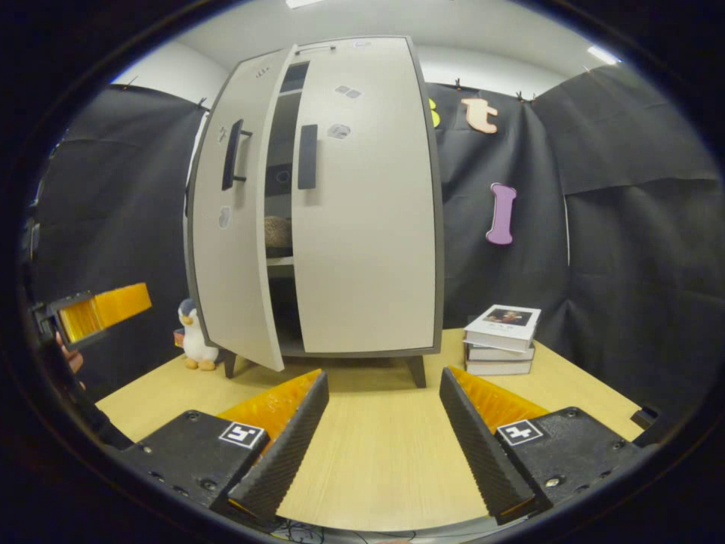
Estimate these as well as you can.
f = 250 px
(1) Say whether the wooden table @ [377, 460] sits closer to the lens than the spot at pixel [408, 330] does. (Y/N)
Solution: Y.
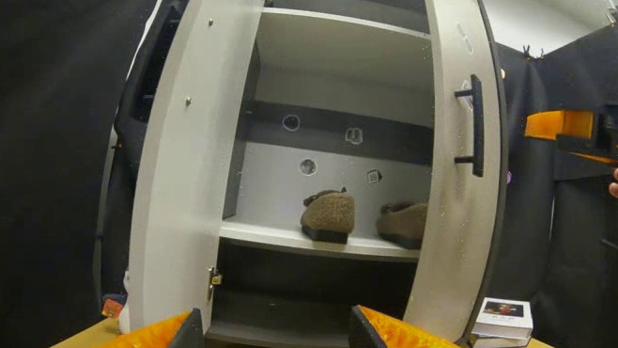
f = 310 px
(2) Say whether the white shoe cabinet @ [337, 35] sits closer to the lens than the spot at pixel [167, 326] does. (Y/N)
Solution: N.
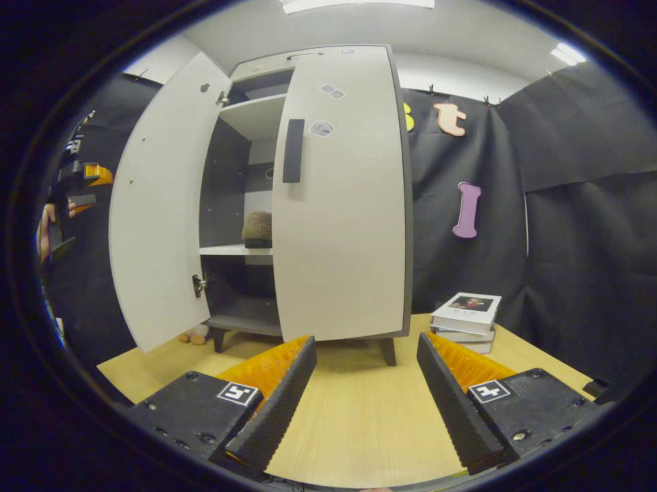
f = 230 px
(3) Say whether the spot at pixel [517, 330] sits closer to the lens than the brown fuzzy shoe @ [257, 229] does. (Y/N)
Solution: N.
